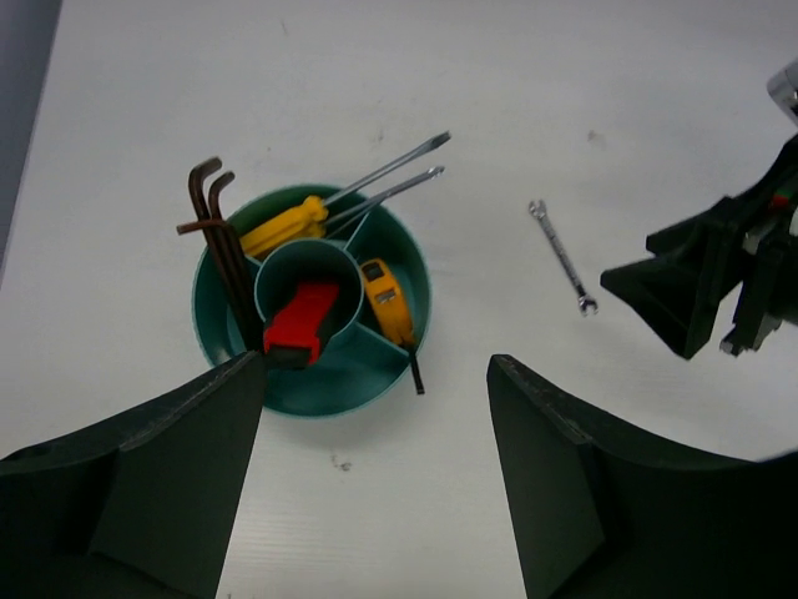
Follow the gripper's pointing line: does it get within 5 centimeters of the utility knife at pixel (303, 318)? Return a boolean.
False
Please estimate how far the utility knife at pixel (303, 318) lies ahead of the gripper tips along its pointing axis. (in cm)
7.5 centimeters.
